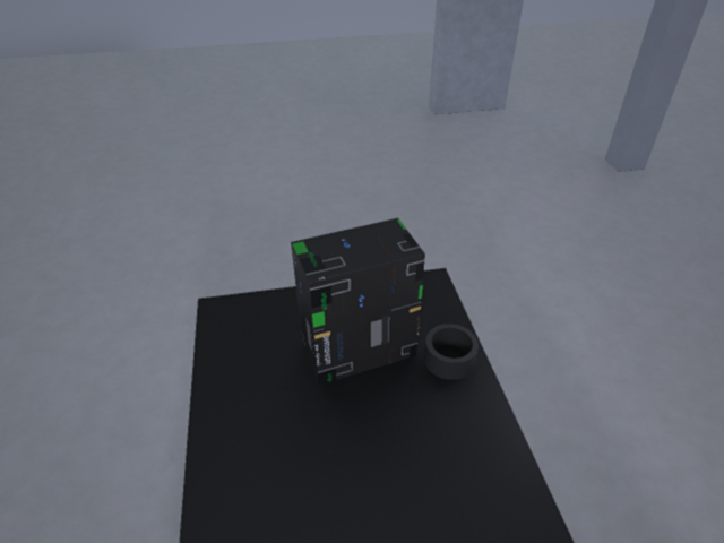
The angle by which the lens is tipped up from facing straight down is 50 degrees.
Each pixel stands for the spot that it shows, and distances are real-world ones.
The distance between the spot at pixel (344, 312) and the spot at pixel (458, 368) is 243mm.
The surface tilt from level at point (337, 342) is 90 degrees.
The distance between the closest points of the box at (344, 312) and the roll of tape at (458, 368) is 15mm.
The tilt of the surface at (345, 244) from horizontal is 0 degrees.
